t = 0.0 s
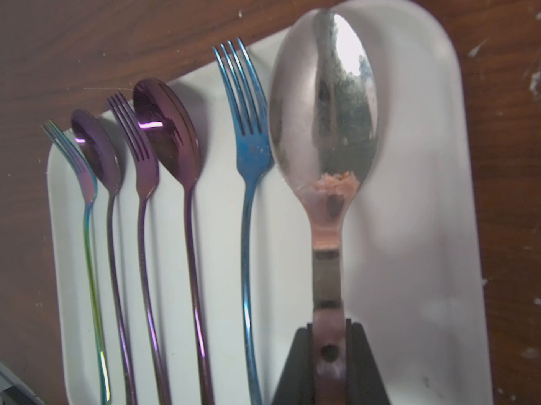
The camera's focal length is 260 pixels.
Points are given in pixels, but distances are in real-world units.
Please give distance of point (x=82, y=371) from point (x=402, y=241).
0.293 metres
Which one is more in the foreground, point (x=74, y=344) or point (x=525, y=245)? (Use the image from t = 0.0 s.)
Point (x=525, y=245)
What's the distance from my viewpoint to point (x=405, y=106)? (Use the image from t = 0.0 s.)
0.089 metres
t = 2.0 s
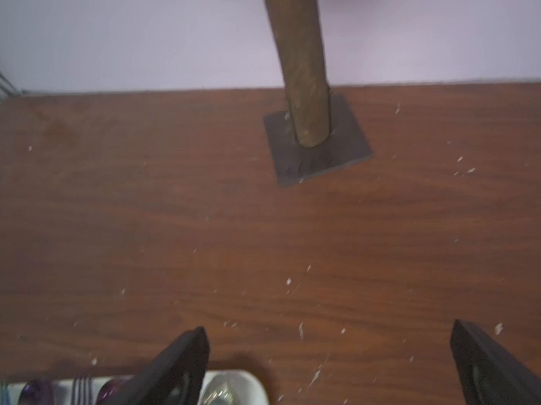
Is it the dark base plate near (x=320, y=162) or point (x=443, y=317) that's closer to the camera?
Point (x=443, y=317)
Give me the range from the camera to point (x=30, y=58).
0.589 metres
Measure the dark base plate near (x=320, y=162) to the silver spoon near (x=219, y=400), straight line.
0.276 metres
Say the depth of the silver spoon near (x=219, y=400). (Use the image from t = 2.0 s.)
0.267 metres
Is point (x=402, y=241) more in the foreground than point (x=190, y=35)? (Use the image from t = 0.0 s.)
Yes
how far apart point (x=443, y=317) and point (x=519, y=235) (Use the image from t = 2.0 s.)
0.129 metres
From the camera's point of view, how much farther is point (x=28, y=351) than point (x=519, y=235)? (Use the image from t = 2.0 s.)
0.112 metres
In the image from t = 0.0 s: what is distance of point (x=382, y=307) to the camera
0.101 metres
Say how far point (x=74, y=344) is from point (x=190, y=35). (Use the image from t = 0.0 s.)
0.255 metres
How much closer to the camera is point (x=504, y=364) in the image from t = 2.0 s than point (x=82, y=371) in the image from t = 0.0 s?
0.200 metres
